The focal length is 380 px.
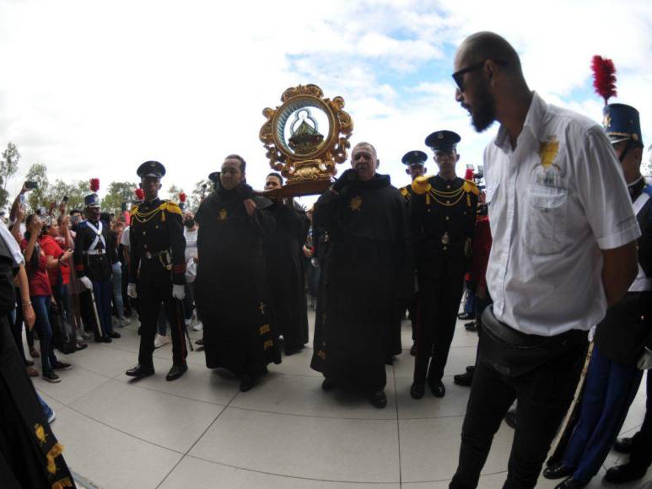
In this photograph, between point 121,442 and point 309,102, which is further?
point 309,102

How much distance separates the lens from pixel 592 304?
1336mm

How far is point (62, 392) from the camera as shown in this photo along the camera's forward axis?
380 centimetres

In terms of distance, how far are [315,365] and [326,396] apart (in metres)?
0.32

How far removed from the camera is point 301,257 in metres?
5.14

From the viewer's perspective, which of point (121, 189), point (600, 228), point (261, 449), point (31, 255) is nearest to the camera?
point (600, 228)

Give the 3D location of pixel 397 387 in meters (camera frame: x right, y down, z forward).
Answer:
(0.68, 1.37, 3.62)

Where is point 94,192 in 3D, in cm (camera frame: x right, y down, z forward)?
(-381, -85, 625)

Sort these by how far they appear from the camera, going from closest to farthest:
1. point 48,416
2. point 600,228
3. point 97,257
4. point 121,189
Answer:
1. point 600,228
2. point 48,416
3. point 97,257
4. point 121,189

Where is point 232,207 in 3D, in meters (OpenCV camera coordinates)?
(-0.95, -0.37, 3.84)

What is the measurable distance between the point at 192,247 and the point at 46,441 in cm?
408

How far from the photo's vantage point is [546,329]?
1.35 metres

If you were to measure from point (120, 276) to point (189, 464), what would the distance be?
4.54 m

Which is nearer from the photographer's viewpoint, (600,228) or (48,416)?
(600,228)

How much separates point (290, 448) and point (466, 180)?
2.64 meters

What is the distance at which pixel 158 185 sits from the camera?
4256mm

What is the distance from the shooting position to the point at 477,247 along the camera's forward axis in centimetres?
361

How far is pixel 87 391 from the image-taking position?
3775 mm

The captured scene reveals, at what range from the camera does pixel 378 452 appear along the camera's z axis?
2.61m

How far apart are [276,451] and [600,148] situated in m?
2.58

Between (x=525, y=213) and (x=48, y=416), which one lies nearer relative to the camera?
(x=525, y=213)

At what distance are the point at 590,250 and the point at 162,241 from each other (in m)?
3.83

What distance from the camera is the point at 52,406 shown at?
3.50 m
